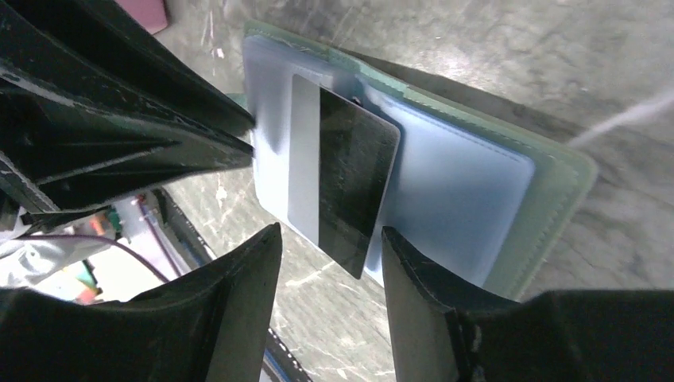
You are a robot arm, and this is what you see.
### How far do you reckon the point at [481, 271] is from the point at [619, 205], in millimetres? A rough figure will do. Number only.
45

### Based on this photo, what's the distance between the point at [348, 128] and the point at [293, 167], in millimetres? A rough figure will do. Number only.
45

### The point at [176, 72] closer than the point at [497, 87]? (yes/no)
no

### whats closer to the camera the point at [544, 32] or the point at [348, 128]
point at [544, 32]

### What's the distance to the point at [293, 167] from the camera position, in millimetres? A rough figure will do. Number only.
165

